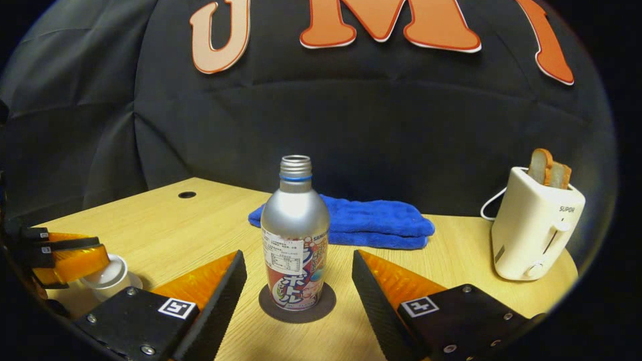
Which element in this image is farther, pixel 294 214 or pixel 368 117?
pixel 368 117

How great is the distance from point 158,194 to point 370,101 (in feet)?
1.90

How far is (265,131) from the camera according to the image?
45.7 centimetres

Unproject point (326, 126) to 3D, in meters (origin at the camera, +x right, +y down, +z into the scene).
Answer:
(0.013, -0.119, 0.407)

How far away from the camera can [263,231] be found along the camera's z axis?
0.15m

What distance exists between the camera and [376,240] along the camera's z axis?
31.4cm

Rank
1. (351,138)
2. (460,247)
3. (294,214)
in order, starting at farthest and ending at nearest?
(351,138) > (460,247) > (294,214)

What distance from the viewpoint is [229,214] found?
399mm

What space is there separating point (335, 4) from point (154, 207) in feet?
2.15

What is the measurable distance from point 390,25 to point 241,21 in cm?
34.6

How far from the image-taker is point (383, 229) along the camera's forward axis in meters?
0.32

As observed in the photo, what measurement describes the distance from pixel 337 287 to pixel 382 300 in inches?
6.46

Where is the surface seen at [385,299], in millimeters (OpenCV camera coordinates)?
(34, 68, 88)

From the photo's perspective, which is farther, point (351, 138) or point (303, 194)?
point (351, 138)

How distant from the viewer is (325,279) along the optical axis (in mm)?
246

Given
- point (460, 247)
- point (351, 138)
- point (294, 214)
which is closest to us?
point (294, 214)

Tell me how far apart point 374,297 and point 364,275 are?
0.079ft

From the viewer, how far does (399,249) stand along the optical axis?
1.003 ft

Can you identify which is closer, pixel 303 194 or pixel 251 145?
pixel 303 194

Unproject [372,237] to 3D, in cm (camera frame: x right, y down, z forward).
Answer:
(8.1, 10.2, 31.7)

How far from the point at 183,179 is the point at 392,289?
0.71 metres

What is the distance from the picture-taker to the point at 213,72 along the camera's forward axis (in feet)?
1.39

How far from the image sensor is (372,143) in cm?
39.2
